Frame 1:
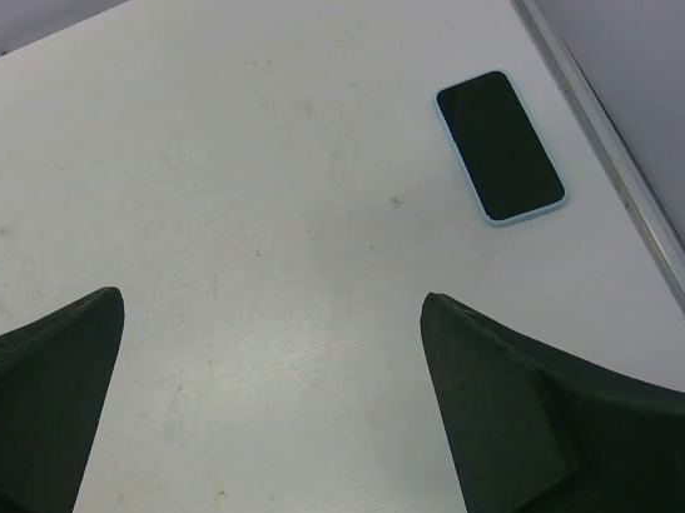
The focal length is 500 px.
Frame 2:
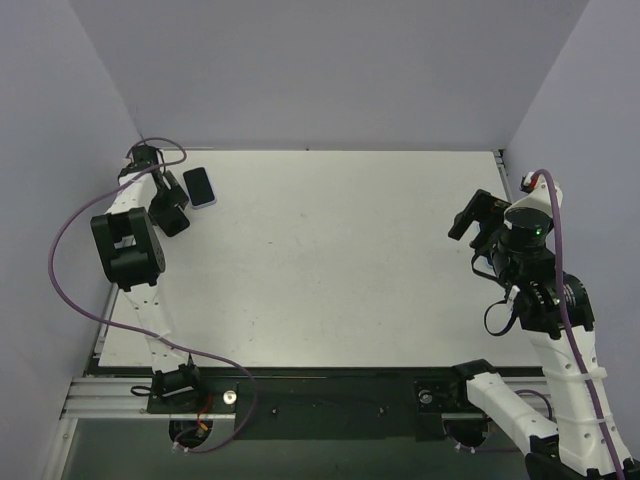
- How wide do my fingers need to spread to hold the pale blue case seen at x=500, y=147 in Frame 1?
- Close to 3 inches.
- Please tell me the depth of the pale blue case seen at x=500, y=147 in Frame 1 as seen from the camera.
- It's roughly 18 inches from the lens.
